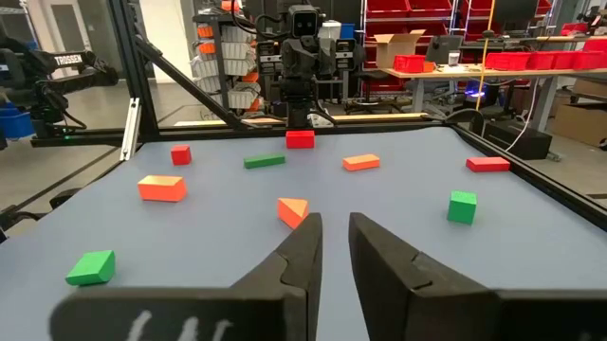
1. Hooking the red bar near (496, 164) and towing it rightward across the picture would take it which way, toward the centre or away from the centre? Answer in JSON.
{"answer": "away from the centre"}
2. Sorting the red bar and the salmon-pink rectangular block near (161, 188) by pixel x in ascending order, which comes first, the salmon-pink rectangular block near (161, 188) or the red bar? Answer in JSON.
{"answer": "the salmon-pink rectangular block"}
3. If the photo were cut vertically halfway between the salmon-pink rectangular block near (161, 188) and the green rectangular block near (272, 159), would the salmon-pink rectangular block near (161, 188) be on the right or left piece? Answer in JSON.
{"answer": "left"}
